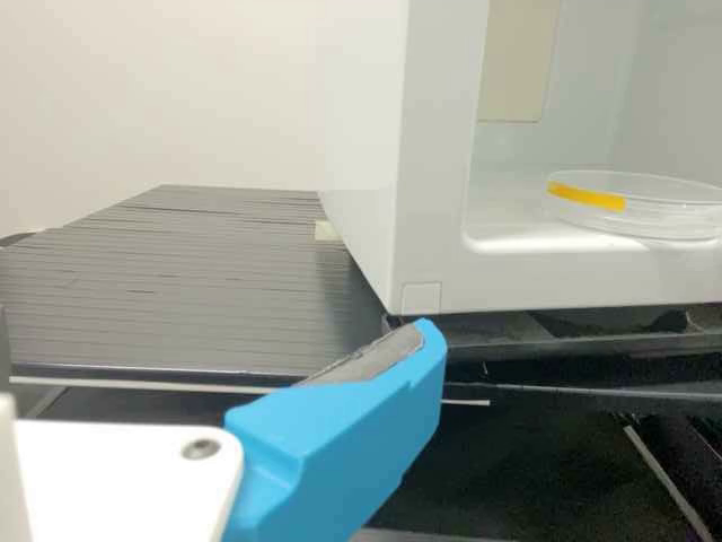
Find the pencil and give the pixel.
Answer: no pencil in view
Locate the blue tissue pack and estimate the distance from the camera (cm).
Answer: no blue tissue pack in view
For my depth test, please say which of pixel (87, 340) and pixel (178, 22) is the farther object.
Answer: pixel (178, 22)
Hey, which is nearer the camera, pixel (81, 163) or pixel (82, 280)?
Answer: pixel (82, 280)
